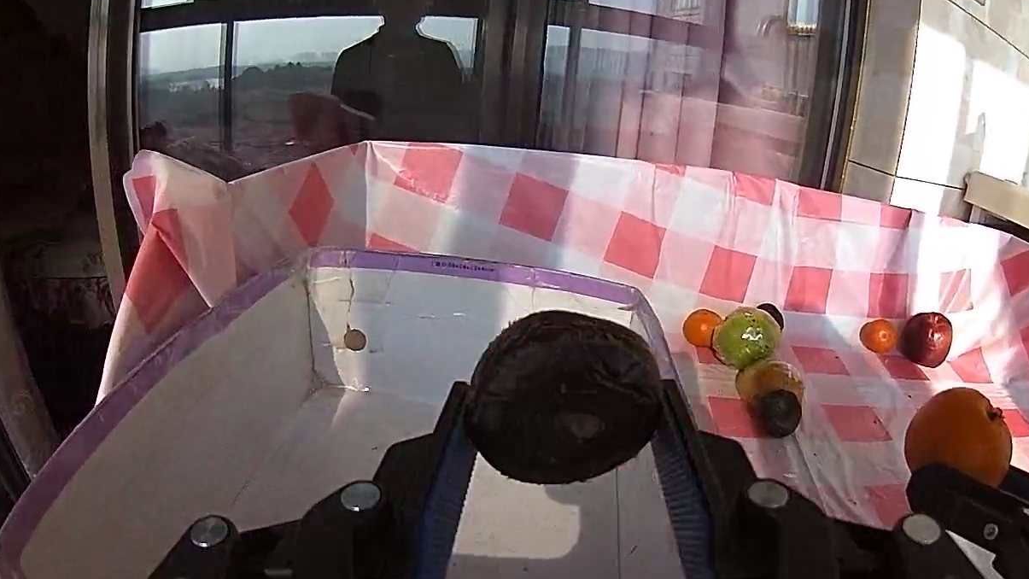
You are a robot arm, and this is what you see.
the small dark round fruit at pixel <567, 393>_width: 4.0 cm.
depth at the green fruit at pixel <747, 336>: 45.8 cm.
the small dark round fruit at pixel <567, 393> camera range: 10.1 cm.
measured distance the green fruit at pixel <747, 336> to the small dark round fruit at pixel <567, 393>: 39.4 cm.
